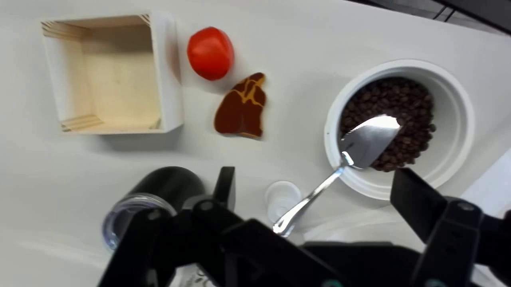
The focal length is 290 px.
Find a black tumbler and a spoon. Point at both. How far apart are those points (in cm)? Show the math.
Black tumbler: pixel (171, 184), depth ≈ 34.7 cm
Spoon: pixel (366, 140), depth ≈ 35.1 cm
Gap in the image plane ≈ 23.8 cm
Depth gap = 35.1 - 34.7 = 0.4 cm
Straight-line distance = √(gap in the image plane² + depth gap²) = √(23.8² + 0.4²) = 23.8 cm
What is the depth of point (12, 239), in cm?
48.0
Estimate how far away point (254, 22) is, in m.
0.356
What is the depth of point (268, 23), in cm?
35.5
